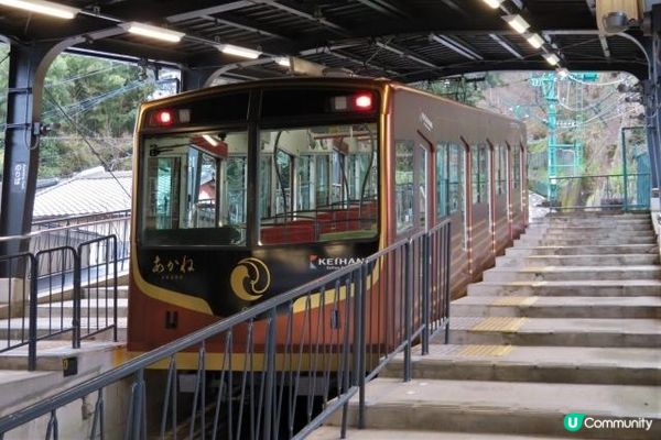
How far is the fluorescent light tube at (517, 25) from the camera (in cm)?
1057.8
